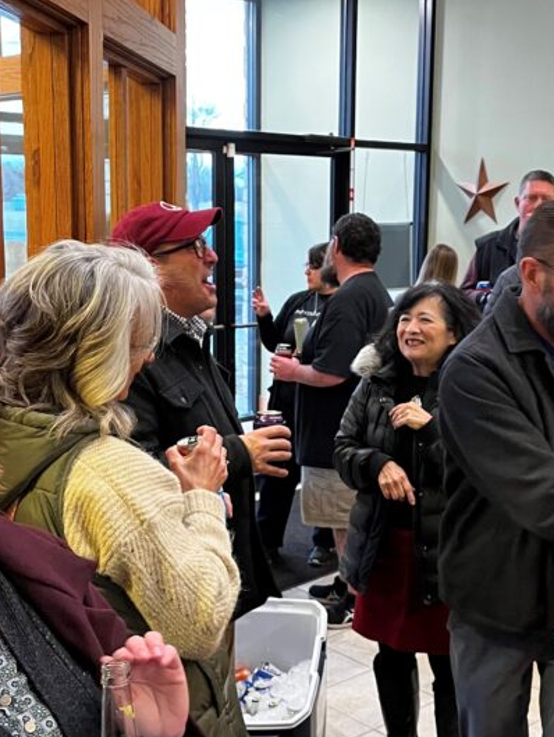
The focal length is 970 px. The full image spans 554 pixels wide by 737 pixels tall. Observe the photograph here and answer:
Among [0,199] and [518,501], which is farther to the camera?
[0,199]

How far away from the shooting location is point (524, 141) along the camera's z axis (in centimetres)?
694

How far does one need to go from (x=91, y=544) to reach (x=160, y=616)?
6.9 inches

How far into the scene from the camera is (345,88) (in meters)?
7.27

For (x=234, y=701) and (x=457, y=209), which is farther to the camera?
(x=457, y=209)

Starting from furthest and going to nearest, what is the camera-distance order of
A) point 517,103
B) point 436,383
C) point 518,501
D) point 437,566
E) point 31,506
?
point 517,103
point 436,383
point 437,566
point 518,501
point 31,506

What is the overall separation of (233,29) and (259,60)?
289 millimetres

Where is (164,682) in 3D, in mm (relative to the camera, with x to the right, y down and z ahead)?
(-146, 413, 1281)

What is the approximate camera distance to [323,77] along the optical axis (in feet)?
24.1

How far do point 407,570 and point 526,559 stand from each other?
2.60 feet

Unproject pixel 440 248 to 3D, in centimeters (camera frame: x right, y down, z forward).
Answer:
(76, -56, 444)

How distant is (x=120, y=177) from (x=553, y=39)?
427 centimetres

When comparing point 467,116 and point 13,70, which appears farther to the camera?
point 467,116

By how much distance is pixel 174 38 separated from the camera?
158 inches

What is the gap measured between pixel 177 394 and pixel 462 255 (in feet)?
18.1

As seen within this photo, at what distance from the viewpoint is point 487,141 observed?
719 cm

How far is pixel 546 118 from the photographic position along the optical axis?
6.78 meters

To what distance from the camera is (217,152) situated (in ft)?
21.8

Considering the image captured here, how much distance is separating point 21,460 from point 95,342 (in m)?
0.24

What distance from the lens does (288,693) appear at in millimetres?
2881

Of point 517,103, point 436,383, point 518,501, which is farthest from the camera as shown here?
point 517,103

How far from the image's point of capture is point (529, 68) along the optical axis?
687 cm

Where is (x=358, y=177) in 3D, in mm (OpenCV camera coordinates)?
(631, -1464, 7407)
